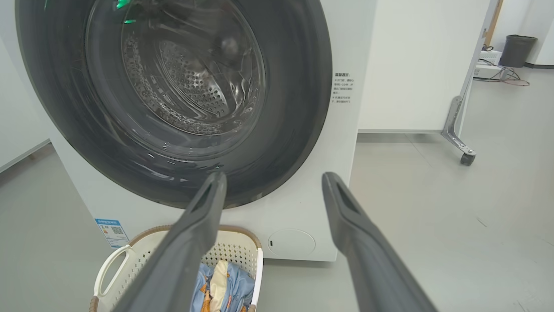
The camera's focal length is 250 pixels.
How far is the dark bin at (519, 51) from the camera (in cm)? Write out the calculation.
Actual span ~ 21.9 cm
Edges: (504, 47), (528, 54)
Span in pixels = sqrt((528 - 504)**2 + (54 - 47)**2) = 25 px
Depth = focal length * actual span / span in pixels = 250 * 21.9 / 25 = 219.0 cm
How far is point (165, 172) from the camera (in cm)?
44.4
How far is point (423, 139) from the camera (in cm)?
110.9
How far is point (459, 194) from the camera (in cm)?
78.7
